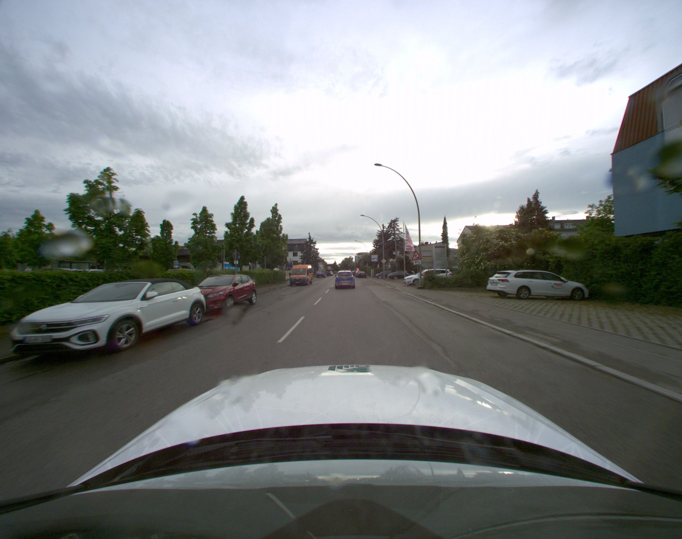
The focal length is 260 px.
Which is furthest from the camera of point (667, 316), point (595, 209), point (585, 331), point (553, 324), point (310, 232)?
point (310, 232)

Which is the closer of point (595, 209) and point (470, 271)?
point (470, 271)

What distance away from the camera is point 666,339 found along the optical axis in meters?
5.00

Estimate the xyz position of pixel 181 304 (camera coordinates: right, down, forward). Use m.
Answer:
(-4.76, 1.03, 7.38)

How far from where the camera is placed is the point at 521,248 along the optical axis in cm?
1865

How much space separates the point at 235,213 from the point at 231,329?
19.6 metres

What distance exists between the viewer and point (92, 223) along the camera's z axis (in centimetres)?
1010

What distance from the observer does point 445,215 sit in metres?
52.0

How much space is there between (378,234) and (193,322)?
55261 mm

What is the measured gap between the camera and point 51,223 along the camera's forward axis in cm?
2332

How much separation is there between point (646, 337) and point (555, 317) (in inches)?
88.0

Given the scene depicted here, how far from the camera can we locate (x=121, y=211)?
38.2 ft

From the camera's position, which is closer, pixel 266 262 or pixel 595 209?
pixel 266 262

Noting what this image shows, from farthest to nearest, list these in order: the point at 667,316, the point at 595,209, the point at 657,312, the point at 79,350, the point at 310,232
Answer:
the point at 310,232 > the point at 595,209 > the point at 657,312 > the point at 667,316 > the point at 79,350

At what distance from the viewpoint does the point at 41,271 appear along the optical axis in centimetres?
814

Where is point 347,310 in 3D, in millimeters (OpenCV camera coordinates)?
(83, 1585, 9580)

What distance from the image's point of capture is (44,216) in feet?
74.9

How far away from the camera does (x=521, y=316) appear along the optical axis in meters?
7.70

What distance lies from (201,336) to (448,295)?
38.6ft

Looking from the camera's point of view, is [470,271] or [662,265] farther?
[470,271]

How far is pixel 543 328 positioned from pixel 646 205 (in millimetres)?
13865

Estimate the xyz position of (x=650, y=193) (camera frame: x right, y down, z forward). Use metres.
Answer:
(15.74, -3.80, 13.17)

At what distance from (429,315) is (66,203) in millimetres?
14126
